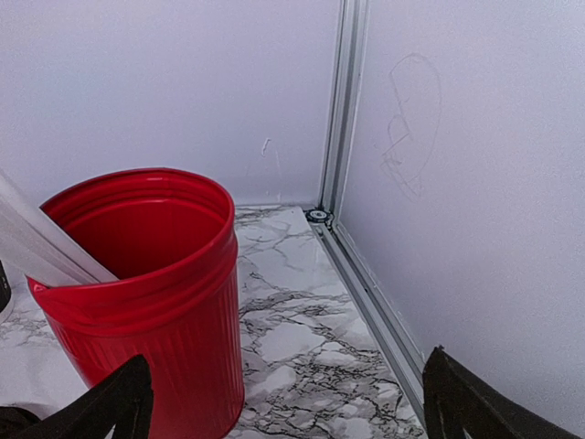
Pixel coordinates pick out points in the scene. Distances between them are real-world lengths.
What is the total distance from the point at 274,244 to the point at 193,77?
261 mm

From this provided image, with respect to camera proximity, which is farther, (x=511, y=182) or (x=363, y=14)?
(x=363, y=14)

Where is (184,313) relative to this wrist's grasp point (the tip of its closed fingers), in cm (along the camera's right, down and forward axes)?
(-3.9, -1.5, 1.8)

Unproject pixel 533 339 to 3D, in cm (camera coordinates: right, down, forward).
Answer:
(17.9, 8.9, 16.6)

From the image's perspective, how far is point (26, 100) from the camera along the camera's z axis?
13.72 inches

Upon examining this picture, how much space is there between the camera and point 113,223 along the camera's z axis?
6.77 inches

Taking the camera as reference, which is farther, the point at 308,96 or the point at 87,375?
the point at 308,96

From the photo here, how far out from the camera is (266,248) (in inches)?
15.14

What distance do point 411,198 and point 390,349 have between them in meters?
0.162

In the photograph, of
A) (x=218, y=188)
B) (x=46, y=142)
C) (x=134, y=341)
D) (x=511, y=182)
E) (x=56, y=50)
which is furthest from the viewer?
(x=46, y=142)

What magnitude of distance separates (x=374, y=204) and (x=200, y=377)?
335mm

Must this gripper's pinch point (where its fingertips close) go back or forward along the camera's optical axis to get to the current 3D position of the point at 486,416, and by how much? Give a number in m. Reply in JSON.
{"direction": "back", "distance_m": 0.038}

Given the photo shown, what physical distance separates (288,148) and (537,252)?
0.386 meters

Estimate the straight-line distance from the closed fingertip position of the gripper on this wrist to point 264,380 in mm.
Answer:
148

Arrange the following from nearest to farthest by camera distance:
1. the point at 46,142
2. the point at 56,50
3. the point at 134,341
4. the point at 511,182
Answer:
the point at 134,341 → the point at 511,182 → the point at 56,50 → the point at 46,142

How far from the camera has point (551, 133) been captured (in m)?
0.153

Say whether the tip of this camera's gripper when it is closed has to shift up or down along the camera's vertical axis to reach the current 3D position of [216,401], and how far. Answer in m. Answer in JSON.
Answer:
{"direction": "down", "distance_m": 0.051}

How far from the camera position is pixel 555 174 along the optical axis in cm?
15.4

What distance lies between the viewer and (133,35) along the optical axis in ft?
1.169

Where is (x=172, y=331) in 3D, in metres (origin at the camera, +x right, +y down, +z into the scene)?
(-0.043, 0.044, 0.110)

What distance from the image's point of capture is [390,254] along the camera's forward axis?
0.374m

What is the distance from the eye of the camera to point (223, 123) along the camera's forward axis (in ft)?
1.471

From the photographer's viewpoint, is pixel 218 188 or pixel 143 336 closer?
pixel 143 336

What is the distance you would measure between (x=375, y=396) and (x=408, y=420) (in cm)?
3.3

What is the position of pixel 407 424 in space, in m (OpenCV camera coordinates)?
(0.090, 0.153, 0.186)

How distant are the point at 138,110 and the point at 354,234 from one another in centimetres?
37.4

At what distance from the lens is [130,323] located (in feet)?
0.321
